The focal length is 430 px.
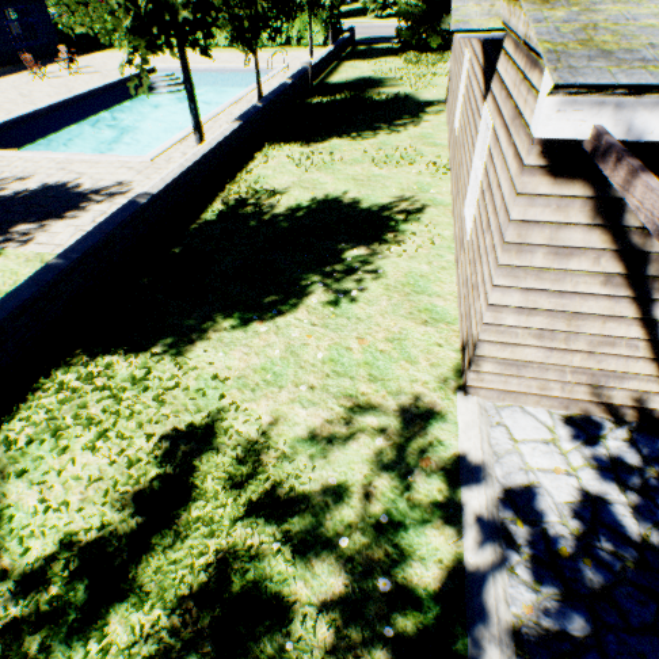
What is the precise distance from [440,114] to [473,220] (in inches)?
433

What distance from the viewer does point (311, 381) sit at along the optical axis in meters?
5.51

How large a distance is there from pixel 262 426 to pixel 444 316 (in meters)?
3.15

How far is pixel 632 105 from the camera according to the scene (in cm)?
278

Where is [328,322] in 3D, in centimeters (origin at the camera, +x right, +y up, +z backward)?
(-1, 12, -641)

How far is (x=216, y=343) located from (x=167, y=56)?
28.9m

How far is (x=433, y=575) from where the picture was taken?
12.4 feet

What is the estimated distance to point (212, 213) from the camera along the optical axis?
30.5 ft

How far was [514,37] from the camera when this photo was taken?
4.04 m

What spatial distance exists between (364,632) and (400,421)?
2133 mm

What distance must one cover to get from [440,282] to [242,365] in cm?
350

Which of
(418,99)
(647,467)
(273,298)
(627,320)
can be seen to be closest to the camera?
(627,320)

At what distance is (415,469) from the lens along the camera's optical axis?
4.56 meters

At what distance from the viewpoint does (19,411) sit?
522cm

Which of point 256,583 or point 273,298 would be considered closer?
point 256,583

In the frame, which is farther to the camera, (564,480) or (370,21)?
(370,21)

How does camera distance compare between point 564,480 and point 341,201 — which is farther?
point 341,201

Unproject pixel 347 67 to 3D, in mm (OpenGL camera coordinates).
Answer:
(951, 13759, -22373)

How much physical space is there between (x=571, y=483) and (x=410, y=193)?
7.20 meters

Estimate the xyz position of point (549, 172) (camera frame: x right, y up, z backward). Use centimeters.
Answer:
(175, 125, -346)

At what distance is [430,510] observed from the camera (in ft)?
13.9

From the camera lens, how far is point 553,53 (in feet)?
9.92

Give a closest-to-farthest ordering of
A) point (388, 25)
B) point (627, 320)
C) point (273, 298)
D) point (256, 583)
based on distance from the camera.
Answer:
point (256, 583) → point (627, 320) → point (273, 298) → point (388, 25)
